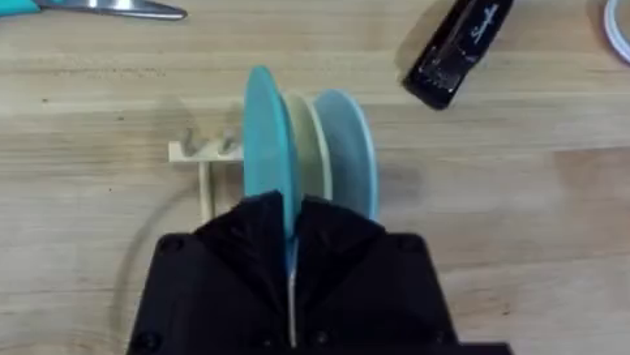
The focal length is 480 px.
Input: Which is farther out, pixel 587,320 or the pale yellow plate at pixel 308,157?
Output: The farther one is pixel 587,320.
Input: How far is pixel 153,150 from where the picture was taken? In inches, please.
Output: Maybe 13.4 in.
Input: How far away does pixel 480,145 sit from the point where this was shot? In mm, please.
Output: Approximately 400 mm.
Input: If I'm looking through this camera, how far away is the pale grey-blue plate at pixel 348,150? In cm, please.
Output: Around 26.8 cm.
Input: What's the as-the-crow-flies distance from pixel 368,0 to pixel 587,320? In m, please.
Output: Roughly 0.313 m.
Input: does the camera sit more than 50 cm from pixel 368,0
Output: no
